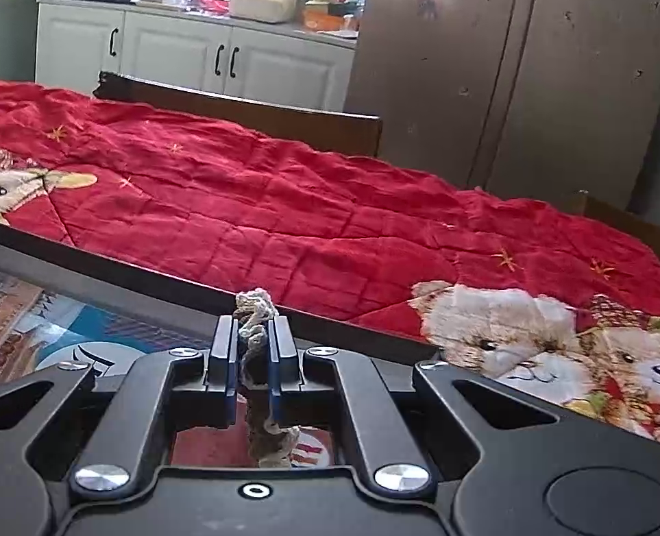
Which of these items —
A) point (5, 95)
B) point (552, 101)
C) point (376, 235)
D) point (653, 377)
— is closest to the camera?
point (653, 377)

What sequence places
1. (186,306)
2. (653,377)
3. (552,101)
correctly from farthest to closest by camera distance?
(552,101), (653,377), (186,306)

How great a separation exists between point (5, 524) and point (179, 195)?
0.40 meters

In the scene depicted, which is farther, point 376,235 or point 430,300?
point 376,235

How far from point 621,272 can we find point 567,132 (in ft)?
3.15

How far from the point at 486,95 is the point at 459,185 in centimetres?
25.9

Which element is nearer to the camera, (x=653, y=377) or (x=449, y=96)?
(x=653, y=377)

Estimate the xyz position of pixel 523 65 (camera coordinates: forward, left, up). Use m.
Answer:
(1.219, -0.532, 0.516)

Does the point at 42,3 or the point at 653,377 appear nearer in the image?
the point at 653,377

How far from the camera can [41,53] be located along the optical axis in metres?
1.77

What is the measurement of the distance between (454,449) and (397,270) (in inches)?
12.66

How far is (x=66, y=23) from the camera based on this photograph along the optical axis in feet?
5.50

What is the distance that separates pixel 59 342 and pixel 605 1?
1.44m

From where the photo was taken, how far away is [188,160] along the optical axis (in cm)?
47.5

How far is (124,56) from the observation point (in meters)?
1.71

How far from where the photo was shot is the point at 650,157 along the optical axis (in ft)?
4.29

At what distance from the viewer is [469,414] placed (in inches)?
2.98

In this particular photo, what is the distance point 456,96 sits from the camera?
4.222 feet

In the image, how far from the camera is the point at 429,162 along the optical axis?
4.514 ft

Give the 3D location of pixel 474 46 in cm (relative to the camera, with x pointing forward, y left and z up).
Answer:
(121.8, -39.7, 56.4)

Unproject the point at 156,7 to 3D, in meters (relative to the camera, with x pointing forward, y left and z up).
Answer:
(1.622, 0.620, 0.953)

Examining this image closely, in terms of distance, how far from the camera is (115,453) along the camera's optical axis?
0.06m

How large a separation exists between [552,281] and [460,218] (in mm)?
122
